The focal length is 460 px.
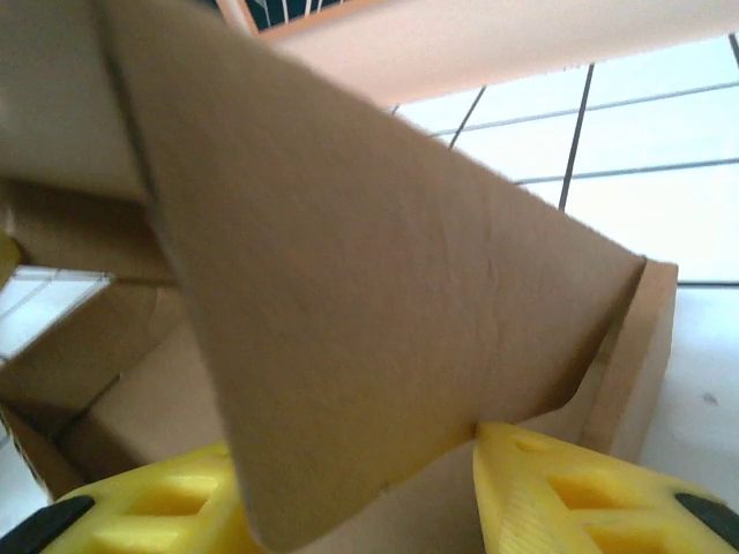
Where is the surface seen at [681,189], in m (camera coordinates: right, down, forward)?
(0.167, -0.049, 0.242)

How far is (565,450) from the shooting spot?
76 millimetres

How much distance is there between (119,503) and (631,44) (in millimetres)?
519

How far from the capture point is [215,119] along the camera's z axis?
0.153ft

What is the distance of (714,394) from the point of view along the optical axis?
15.6cm

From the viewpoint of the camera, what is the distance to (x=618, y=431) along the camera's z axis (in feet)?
0.369

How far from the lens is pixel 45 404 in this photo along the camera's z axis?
25.8 centimetres

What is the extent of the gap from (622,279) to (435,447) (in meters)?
0.083

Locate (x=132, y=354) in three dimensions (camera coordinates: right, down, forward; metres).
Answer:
(-0.149, 0.046, 0.286)

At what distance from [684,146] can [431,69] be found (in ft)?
1.038

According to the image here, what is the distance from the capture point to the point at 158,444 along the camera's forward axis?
22.9 cm

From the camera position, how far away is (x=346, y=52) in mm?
545

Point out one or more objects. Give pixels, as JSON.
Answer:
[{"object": "paper box", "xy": [346, 276]}]

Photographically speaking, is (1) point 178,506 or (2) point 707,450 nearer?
(1) point 178,506

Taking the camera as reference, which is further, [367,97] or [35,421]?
[367,97]

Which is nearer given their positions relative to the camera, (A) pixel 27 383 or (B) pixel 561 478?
(B) pixel 561 478

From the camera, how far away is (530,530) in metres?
0.062

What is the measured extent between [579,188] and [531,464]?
0.243 m
